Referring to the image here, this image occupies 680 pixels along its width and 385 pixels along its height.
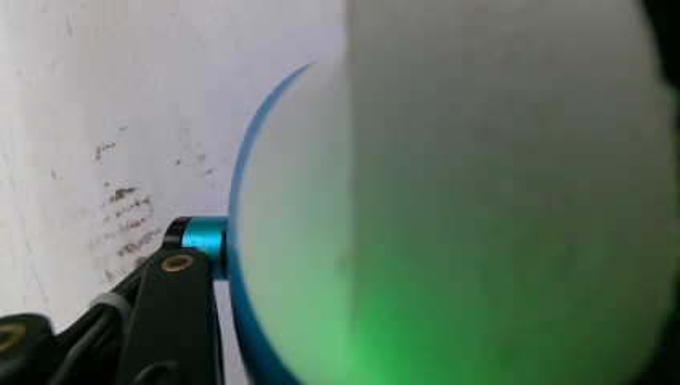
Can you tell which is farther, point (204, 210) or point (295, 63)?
point (295, 63)

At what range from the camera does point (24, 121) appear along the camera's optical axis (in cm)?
22.8

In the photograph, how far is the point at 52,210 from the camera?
0.710 feet

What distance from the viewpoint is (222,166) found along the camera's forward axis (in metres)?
0.222

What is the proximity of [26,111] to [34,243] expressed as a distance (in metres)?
0.089

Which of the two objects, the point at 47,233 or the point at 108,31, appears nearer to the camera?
the point at 47,233

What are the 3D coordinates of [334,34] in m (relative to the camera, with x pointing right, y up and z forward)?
(-0.003, 0.110, 0.243)

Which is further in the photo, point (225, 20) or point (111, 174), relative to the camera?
point (225, 20)

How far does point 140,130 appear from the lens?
227 millimetres

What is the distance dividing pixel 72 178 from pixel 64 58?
87 millimetres

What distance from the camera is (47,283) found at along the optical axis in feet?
0.682

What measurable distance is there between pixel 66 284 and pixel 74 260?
1.5 cm

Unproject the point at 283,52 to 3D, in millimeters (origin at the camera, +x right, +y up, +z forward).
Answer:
(-38, 96, 239)

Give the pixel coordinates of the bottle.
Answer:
[448, 209]

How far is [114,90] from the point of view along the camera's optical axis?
23.3 cm

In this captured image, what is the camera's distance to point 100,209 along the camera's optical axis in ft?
0.712

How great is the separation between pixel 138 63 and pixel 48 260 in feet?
0.456

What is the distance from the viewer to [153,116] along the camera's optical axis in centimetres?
22.9
